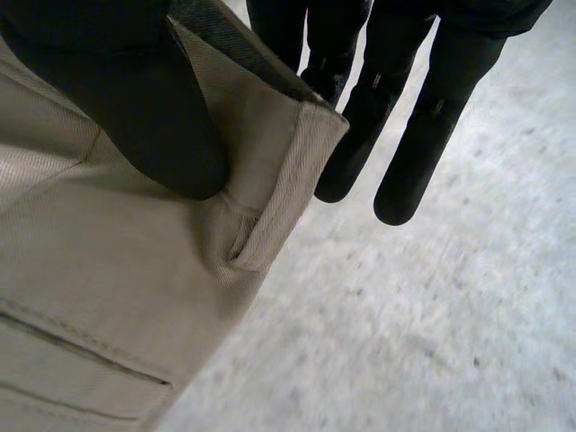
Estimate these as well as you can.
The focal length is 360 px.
Which has the lower depth value, the spot at (479,390) or the spot at (471,204)? Use a full sentence. For the spot at (479,390) versus the spot at (471,204), closer to the camera is the spot at (479,390).
camera to the spot at (521,171) distance pls
Use a full sentence. The depth of the spot at (521,171) is 25.7 inches.
depth of the spot at (377,308)
Use a full sentence. The camera sees the spot at (377,308) at a depth of 20.7 inches.
